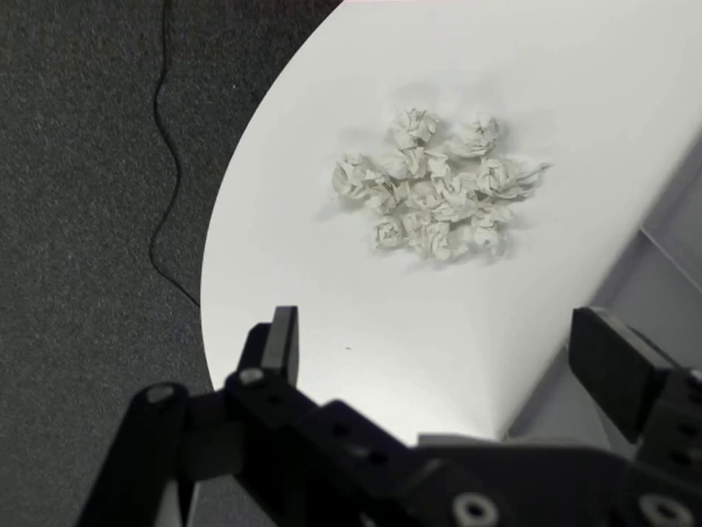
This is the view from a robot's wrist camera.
Measured from the camera, point (299, 166) is 60 centimetres away.
Between point (339, 313) and point (318, 111), the greater distance from the camera belongs to point (339, 313).
In camera coordinates, point (610, 173) has a depth of 55 centimetres.
